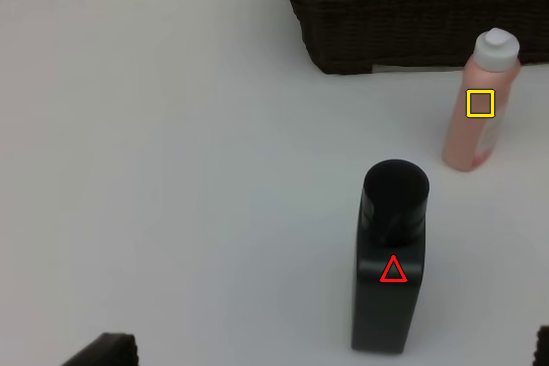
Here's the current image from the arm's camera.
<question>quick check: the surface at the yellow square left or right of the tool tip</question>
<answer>right</answer>
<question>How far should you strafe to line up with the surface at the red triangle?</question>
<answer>right by 3.3cm</answer>
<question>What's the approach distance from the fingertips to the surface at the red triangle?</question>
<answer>15.4cm</answer>
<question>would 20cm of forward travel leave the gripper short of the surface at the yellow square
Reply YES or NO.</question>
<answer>YES</answer>
